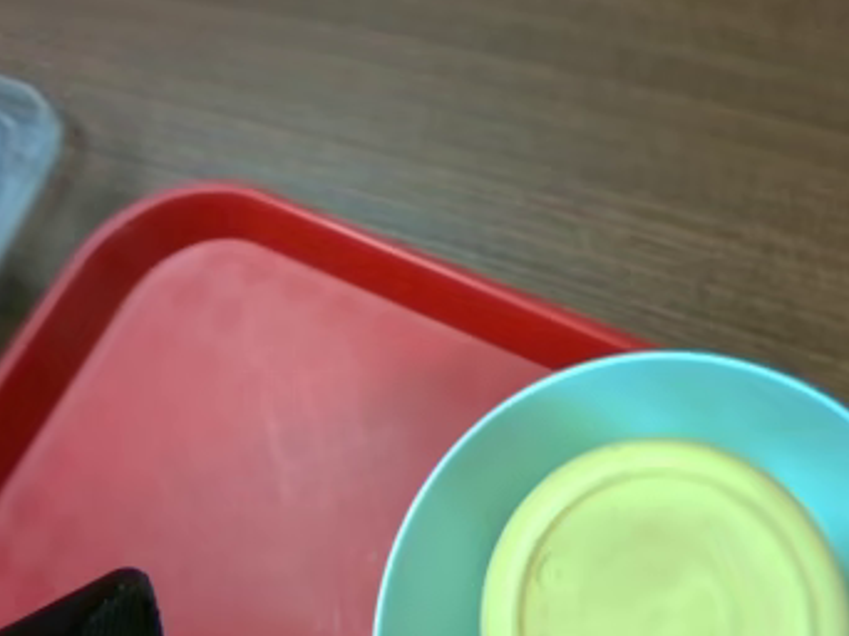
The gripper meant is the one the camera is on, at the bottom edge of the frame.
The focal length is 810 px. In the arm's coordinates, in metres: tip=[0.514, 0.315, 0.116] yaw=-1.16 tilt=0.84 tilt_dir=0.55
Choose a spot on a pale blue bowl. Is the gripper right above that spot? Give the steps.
Pale blue bowl: pixel (696, 396)
Going straight down, the gripper lands at: (574, 620)
Gap right in the image: about 0.022 m
Gap up in the image: about 0.047 m
Image right, in the arm's axes = (cos(yaw), sin(yaw)) = (cos(-1.16), sin(-1.16)) = (0.399, -0.917)
Image up, in the arm's axes = (-sin(yaw), cos(yaw)) = (0.917, 0.399)
Move = gap right * image right + gap up * image up = 0.022 * (0.399, -0.917) + 0.047 * (0.917, 0.399) = (0.052, -0.001) m
New position = tip + move = (0.514, 0.315) + (0.052, -0.001) = (0.566, 0.314) m
Length of the move = sqrt(0.052^2 + (-0.001)^2) = 0.052 m
Lined up (within 0.02 m)? 0.052 >= 0.02, so no
